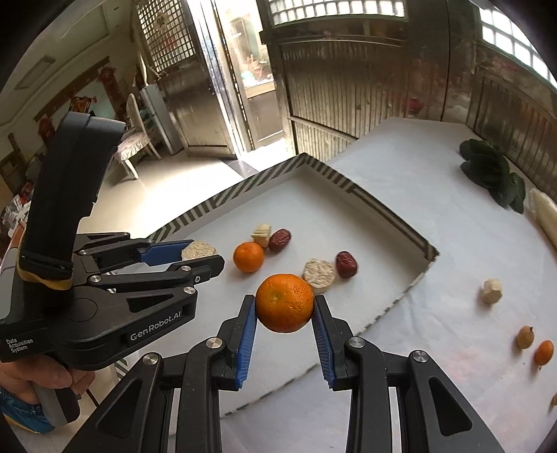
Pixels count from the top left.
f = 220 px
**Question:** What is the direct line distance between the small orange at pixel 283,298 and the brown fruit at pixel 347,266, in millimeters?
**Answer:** approx 105 millimeters

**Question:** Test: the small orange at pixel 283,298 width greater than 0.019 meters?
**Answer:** yes

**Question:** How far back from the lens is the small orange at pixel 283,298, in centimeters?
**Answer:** Depth: 10.6 centimeters.

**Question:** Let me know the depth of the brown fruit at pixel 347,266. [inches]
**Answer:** Somewhere near 7.6 inches.

